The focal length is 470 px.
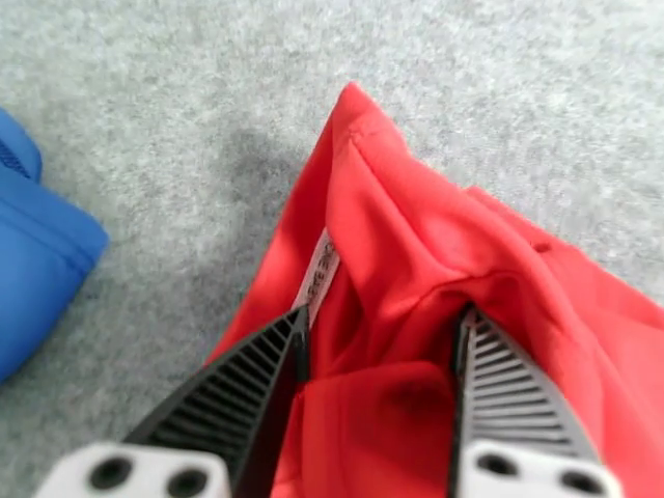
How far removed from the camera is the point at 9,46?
0.218 metres

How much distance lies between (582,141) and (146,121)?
0.658ft

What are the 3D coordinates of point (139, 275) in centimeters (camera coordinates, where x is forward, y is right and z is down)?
(17.8, -7.3, 1.0)

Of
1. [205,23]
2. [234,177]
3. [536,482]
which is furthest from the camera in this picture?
[205,23]

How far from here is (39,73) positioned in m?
0.213

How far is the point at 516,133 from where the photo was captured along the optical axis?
222 mm

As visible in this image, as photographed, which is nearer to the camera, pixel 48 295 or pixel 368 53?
pixel 48 295

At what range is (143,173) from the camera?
196 mm

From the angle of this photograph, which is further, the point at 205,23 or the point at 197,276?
the point at 205,23

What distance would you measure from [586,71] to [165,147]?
0.694ft

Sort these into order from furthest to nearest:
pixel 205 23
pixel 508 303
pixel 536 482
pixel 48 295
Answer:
pixel 205 23 → pixel 48 295 → pixel 508 303 → pixel 536 482

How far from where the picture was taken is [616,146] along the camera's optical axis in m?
0.223

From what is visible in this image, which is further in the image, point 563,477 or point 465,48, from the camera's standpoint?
point 465,48

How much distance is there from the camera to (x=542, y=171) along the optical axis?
21.4cm

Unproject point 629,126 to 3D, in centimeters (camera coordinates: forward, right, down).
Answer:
(22.8, 14.5, -6.0)

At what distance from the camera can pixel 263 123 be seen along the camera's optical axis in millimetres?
212

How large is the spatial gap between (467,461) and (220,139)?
0.172m

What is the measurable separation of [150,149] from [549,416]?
180 mm

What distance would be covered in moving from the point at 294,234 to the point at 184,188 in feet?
0.179

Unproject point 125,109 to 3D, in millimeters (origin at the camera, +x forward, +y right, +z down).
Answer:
(209, -92, -62)

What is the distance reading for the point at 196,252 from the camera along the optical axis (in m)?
0.184

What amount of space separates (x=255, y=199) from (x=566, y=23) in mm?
198

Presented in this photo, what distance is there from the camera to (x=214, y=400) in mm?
92
